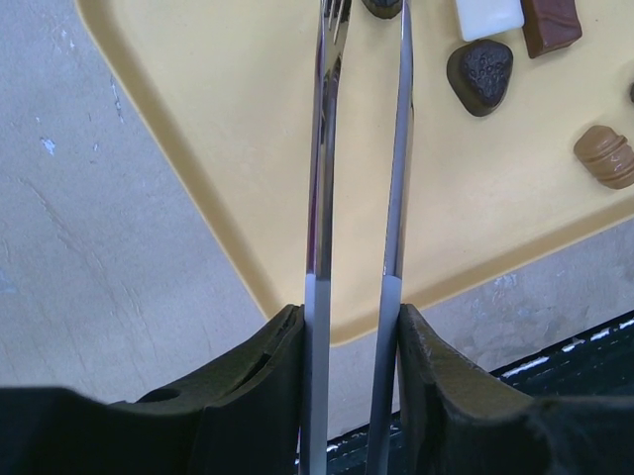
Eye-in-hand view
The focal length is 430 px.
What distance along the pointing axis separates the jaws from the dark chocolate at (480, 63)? Roughly 102 millimeters.
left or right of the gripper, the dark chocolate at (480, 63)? From what I can see, right.
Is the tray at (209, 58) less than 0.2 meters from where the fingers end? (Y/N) Y.
